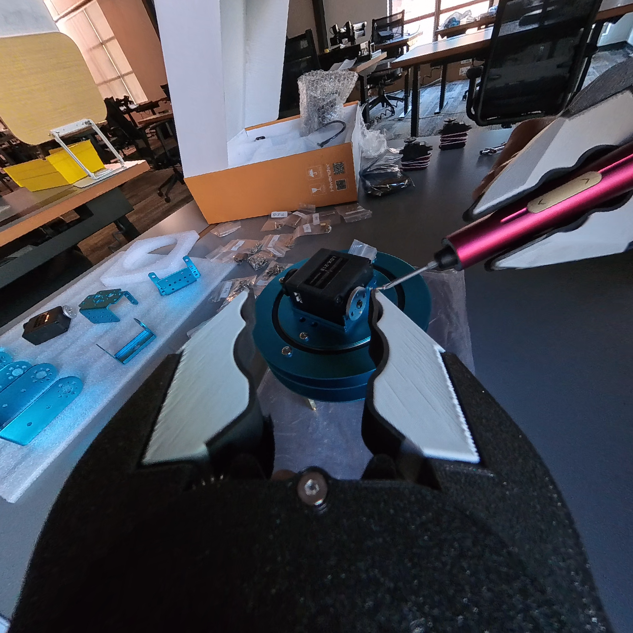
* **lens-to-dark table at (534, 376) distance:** 191 millimeters.
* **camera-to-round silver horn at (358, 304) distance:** 152 millimeters.
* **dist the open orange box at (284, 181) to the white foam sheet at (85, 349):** 358 millimeters.
